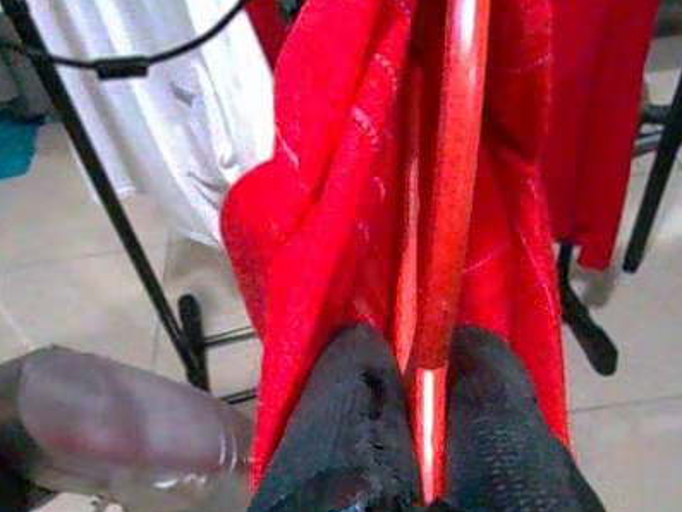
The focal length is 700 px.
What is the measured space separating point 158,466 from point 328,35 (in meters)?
0.398

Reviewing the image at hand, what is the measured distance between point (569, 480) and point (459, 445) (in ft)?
0.036

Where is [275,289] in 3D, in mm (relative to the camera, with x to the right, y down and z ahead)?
(-10, 5, 102)

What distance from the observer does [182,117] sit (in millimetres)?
853

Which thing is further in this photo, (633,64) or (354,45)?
(633,64)

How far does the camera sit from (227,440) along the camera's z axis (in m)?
0.509

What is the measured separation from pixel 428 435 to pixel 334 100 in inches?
2.46

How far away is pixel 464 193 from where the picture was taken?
0.082 m

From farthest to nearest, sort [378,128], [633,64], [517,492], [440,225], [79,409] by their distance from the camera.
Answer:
[633,64]
[79,409]
[378,128]
[440,225]
[517,492]

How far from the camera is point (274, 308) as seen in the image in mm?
98

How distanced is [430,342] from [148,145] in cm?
88.0

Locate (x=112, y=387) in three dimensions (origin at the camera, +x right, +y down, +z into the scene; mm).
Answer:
(-147, 85, 435)

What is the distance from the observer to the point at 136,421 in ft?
1.441

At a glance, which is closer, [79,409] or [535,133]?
[535,133]

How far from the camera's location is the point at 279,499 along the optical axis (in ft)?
0.198

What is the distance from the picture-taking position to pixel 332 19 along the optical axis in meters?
0.113

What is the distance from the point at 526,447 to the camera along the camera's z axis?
0.212ft

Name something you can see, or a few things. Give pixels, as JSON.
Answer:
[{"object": "hanger bar", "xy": [450, 193]}]
